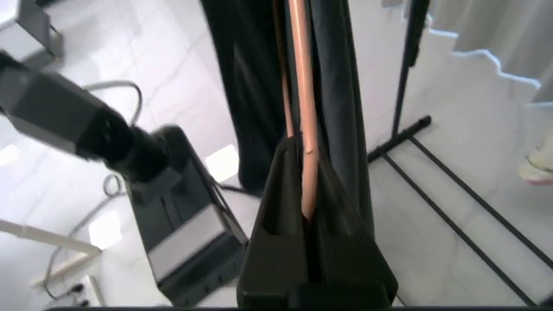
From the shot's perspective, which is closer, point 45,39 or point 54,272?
point 54,272

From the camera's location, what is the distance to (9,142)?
203.9 cm

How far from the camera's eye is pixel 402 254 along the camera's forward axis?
3.289 feet

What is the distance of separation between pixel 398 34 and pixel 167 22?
1714mm

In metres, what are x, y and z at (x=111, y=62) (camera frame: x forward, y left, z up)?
(2.149, 1.278, 0.720)

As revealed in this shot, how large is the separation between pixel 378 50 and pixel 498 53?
0.529 meters

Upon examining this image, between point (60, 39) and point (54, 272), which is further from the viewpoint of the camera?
point (60, 39)

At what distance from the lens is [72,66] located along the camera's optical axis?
7.549 feet

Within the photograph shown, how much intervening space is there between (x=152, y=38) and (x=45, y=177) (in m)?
1.228

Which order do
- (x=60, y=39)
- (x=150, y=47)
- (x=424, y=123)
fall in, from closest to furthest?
1. (x=424, y=123)
2. (x=150, y=47)
3. (x=60, y=39)

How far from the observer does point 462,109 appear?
120.9cm

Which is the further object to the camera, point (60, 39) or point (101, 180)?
point (60, 39)

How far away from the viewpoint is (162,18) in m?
2.233

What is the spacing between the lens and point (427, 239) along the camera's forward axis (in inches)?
39.51

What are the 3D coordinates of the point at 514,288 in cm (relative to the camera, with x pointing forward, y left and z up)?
(86.6, -75.5, -42.2)

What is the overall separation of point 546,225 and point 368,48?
109.1 centimetres

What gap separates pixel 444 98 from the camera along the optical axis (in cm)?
125.8

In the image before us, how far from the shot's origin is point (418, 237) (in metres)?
1.015

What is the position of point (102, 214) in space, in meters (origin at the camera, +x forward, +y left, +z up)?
(1.415, 0.891, -0.309)

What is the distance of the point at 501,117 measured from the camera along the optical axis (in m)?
1.144

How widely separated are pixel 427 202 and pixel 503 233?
0.250m

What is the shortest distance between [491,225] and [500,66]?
0.755m

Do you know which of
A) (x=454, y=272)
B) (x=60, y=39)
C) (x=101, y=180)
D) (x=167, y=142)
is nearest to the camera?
(x=167, y=142)
